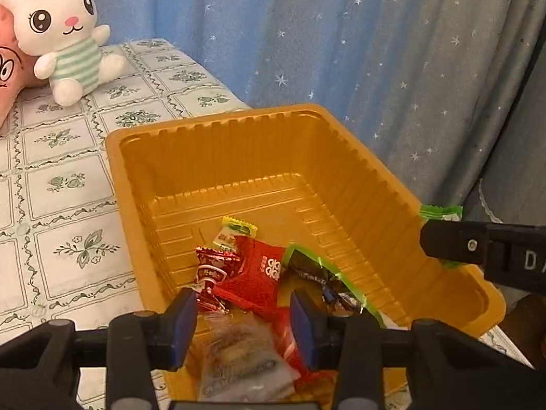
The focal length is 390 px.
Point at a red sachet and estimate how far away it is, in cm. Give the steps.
Location: (254, 288)
Opposite edges: (241, 308), (268, 244)
Size in pixels = sqrt((268 - 241)^2 + (308 - 244)^2) = 69 px
Actual size ≈ 5.1 cm
Depth = focal length * actual size / size in pixels = 390 * 5.1 / 69 = 28.8 cm
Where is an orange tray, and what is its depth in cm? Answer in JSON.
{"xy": [288, 171], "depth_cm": 39.3}
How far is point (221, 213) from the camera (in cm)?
34.5
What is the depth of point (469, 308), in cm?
22.7
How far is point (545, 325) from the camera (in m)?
1.021
